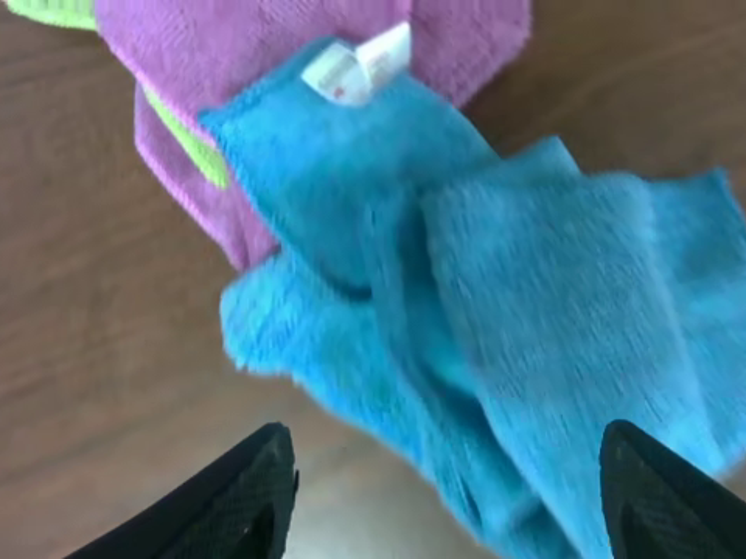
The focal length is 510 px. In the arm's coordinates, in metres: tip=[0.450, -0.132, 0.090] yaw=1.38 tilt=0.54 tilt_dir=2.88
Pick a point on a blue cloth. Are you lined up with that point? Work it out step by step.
Blue cloth: pixel (571, 295)
Where the gripper would land: (434, 411)
Offset right in the picture ≈ 0.043 m
Offset up in the picture ≈ 0.036 m
Picture right, in the arm's axes = (cos(yaw), sin(yaw)) = (cos(1.38), sin(1.38)) = (0.190, 0.982)
Picture up, in the arm's axes = (-sin(yaw), cos(yaw)) = (-0.982, 0.190)
Move = offset right × picture right + offset up × picture up = 0.043 × (0.190, 0.982) + 0.036 × (-0.982, 0.190) = (-0.027, 0.049) m
New position = tip + move = (0.450, -0.132) + (-0.027, 0.049) = (0.423, -0.083) m
Distance to move = √((-0.027)² + 0.049²) = 0.056 m
Lined up (within 0.02 m)? 0.056 ≥ 0.02, so no
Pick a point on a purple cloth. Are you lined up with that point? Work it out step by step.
Purple cloth: pixel (260, 47)
Where the gripper would land: (434, 411)
Offset right in the picture ≈ -0.056 m
Offset up in the picture ≈ 0.115 m
Picture right, in the arm's axes = (cos(yaw), sin(yaw)) = (cos(1.38), sin(1.38)) = (0.190, 0.982)
Picture up, in the arm's axes = (-sin(yaw), cos(yaw)) = (-0.982, 0.190)
Move = offset right × picture right + offset up × picture up = -0.056 × (0.190, 0.982) + 0.115 × (-0.982, 0.190) = (-0.124, -0.033) m
New position = tip + move = (0.450, -0.132) + (-0.124, -0.033) = (0.326, -0.165) m
Distance to move = √((-0.124)² + (-0.033)²) = 0.128 m
Lined up (within 0.02 m)? 0.128 ≥ 0.02, so no
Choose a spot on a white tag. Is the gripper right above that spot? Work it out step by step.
White tag: pixel (356, 65)
Where the gripper would land: (434, 411)
Offset right in the picture ≈ -0.022 m
Offset up in the picture ≈ 0.099 m
Picture right, in the arm's axes = (cos(yaw), sin(yaw)) = (cos(1.38), sin(1.38)) = (0.190, 0.982)
Picture up, in the arm's axes = (-sin(yaw), cos(yaw)) = (-0.982, 0.190)
Move = offset right × picture right + offset up × picture up = -0.022 × (0.190, 0.982) + 0.099 × (-0.982, 0.190) = (-0.101, -0.003) m
New position = tip + move = (0.450, -0.132) + (-0.101, -0.003) = (0.349, -0.135) m
Distance to move = √((-0.101)² + (-0.003)²) = 0.101 m
Lined up (within 0.02 m)? 0.101 ≥ 0.02, so no
